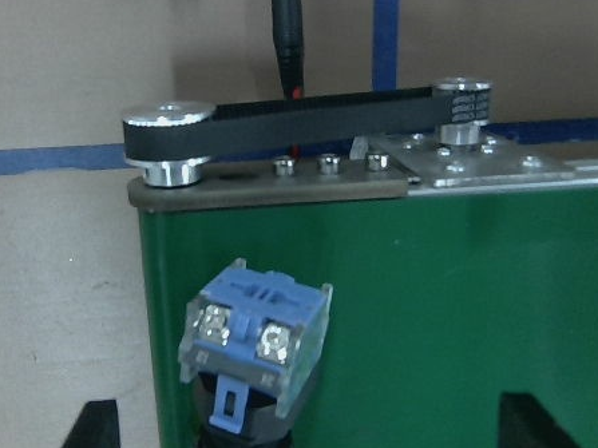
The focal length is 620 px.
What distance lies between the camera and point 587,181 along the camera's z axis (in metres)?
0.196

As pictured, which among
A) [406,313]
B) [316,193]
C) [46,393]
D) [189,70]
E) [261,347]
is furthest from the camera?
[46,393]

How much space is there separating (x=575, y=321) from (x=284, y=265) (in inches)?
4.00

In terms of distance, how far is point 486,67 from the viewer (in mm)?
251

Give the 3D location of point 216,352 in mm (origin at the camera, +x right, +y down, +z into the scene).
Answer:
(-20, 31, 153)

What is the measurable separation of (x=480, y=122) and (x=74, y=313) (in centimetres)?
17.8

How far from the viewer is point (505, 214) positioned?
0.195m

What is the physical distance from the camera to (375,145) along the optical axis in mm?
210

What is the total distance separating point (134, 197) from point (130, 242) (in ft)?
0.262

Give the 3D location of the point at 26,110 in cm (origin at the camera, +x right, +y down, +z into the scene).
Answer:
(-10.3, -4.3, 22.7)

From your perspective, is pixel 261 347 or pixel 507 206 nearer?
pixel 261 347

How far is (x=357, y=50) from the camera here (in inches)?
9.41

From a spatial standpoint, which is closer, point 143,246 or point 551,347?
point 143,246

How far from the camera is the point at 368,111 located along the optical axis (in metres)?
0.194

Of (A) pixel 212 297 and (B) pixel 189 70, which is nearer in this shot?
(A) pixel 212 297

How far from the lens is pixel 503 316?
0.685 feet

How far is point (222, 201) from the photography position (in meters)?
0.176

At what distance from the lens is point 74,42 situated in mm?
221

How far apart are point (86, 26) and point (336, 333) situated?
14.1 centimetres

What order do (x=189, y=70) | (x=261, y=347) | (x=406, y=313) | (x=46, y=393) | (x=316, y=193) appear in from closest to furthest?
1. (x=261, y=347)
2. (x=316, y=193)
3. (x=406, y=313)
4. (x=189, y=70)
5. (x=46, y=393)

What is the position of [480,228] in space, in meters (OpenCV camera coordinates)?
(0.056, 0.001, 0.195)

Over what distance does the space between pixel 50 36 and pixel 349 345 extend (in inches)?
6.01

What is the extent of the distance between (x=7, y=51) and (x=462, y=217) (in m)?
0.170
